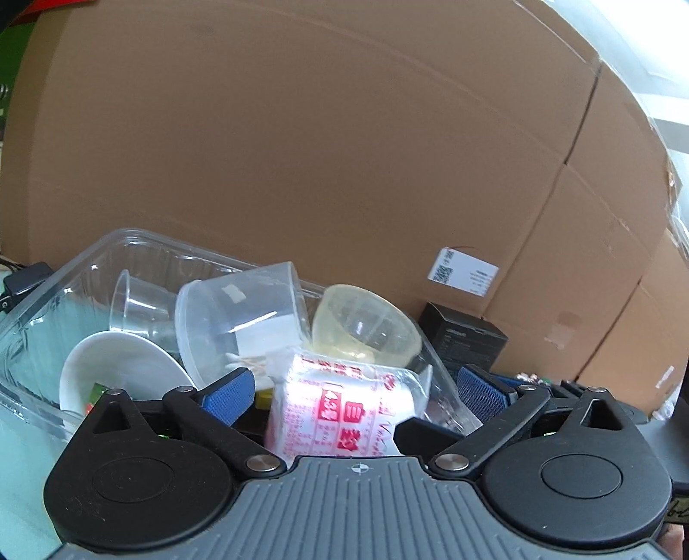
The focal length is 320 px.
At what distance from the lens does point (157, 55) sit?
19.3cm

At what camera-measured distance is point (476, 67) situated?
0.24m

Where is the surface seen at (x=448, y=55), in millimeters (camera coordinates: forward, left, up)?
(235, -86, 225)

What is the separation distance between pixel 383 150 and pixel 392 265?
11.8 cm

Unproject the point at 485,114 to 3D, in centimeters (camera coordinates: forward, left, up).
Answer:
(26.7, -12.7, 17.8)

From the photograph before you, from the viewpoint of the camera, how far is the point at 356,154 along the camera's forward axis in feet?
0.90

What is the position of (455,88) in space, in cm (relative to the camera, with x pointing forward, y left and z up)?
(25.2, -9.4, 19.5)

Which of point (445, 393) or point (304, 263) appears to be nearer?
point (445, 393)

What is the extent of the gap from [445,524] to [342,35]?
0.32 metres

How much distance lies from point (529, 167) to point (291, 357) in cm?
31.0

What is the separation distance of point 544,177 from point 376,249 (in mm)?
216

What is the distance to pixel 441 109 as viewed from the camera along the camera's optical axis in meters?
0.26

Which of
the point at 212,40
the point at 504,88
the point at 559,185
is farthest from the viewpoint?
the point at 559,185

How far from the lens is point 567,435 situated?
0.203 ft

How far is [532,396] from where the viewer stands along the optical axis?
89 millimetres

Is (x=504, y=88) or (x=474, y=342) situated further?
(x=474, y=342)

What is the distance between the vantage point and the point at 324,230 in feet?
1.00

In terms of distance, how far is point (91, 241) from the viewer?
26.3 cm

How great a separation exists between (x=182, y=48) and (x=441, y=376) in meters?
0.38

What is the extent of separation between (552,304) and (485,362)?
0.497 ft

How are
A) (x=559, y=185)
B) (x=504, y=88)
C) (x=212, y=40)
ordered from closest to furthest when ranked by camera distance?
(x=212, y=40)
(x=504, y=88)
(x=559, y=185)

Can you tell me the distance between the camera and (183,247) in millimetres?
269

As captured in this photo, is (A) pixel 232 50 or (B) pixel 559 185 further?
(B) pixel 559 185
